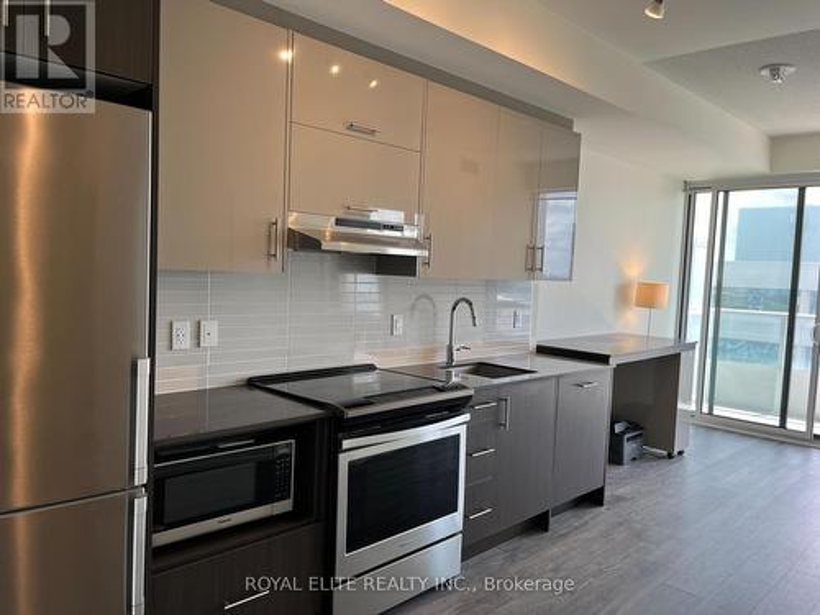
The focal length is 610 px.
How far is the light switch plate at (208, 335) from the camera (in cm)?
254.3
